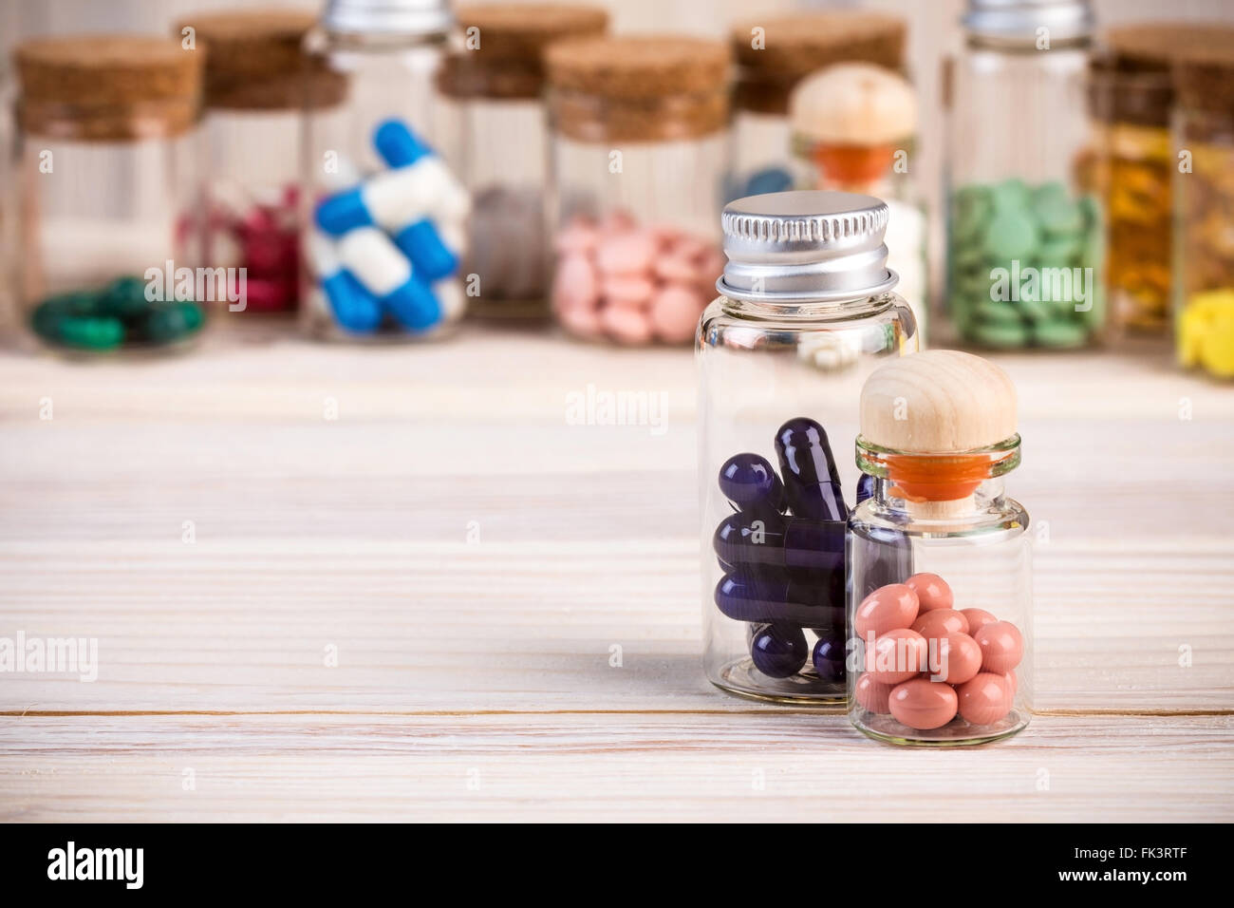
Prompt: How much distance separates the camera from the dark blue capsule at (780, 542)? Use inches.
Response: The distance between the lens and the dark blue capsule at (780, 542) is 15.7in.

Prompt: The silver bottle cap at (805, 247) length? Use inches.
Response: The physical length of the silver bottle cap at (805, 247) comes to roughly 0.9in.

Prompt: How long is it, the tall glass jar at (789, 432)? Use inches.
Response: The longest visible dimension of the tall glass jar at (789, 432) is 2.9in.

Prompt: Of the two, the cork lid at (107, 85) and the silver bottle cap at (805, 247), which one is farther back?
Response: Looking at the cork lid at (107, 85) and the silver bottle cap at (805, 247), the one further back is the cork lid.

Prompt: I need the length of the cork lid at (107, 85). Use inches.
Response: Judging from the image, the cork lid at (107, 85) is about 1.5in long.

